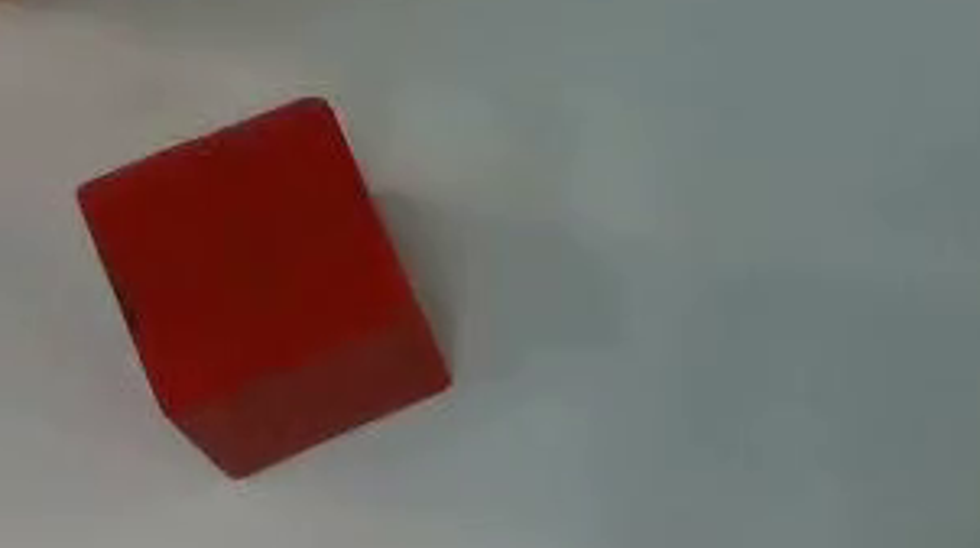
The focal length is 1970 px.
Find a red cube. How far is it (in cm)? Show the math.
Pixel: (274, 319)
Opposite edges: (199, 142), (326, 440)
Size in the image = √((326 - 199)² + (440 - 142)²) = 324 px
True size ≈ 6.3 cm
Depth = focal length · true size / size in the image = 1970 · 6.3 / 324 = 38.3 cm
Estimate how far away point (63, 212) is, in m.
0.415
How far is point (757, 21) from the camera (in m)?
0.429
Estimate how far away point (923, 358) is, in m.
0.406
